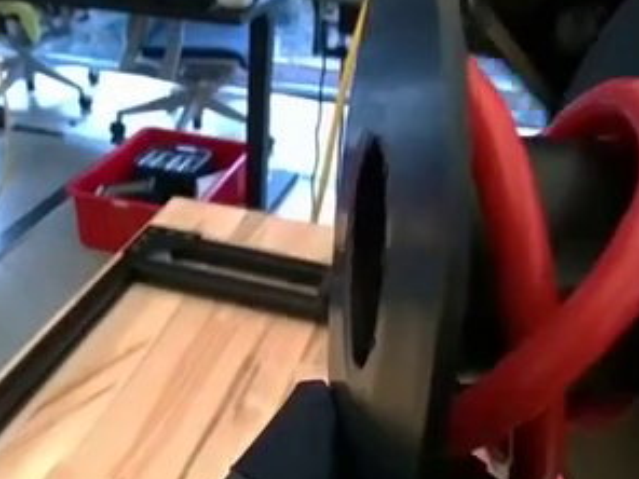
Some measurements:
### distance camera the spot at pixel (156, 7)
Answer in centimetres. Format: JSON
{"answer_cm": 181.2}

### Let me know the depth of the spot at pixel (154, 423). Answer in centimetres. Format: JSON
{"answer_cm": 51.4}

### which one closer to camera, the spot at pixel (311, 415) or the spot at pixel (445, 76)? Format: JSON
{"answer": "spot at pixel (445, 76)"}

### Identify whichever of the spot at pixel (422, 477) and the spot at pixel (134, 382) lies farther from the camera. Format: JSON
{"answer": "spot at pixel (134, 382)"}

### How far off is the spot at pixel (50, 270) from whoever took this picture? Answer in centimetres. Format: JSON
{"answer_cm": 212.4}

